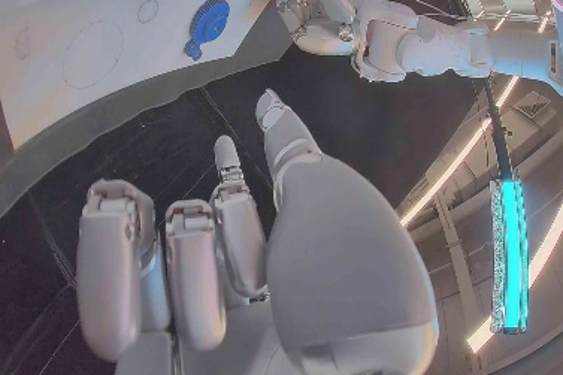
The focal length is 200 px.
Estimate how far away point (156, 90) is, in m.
0.27
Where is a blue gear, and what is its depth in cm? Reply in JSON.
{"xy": [208, 23], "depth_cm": 22.3}
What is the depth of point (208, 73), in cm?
38.4
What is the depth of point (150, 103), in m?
0.28
